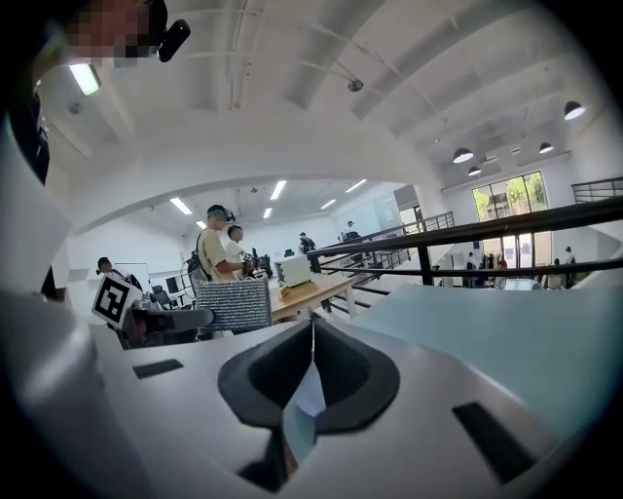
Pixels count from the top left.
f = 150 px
For this image, is the scrubber seen at <235, 305> less than 1.6 ft away from the camera? Yes or no?
Yes
How far away from the viewer does the surface at <350, 155> sit?
8.8 ft
how far away is the surface at <367, 124> from the camera in this shot
10.1 ft
From the viewpoint of this shot, is the surface at <345, 144> under 20 ft away? Yes or no?
Yes
How far off is the surface at <186, 227> from whoever took this picture?
16.2 ft
Camera distance of the surface at <319, 209>?
21.2 ft
Roughly how far is the surface at <313, 153> from the scrubber seen at <235, 305> in the actual scene?
8.9 ft
